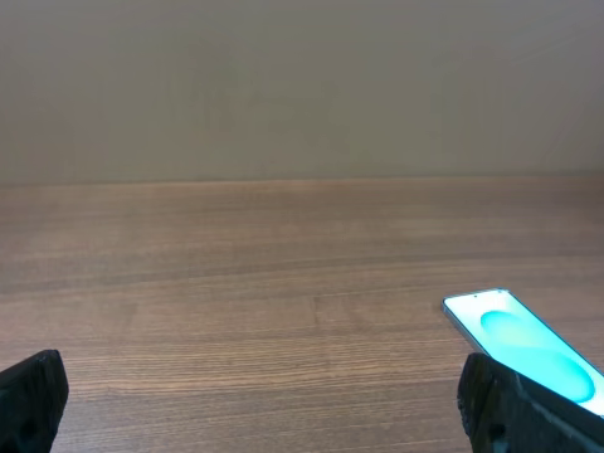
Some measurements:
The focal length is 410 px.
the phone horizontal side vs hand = right
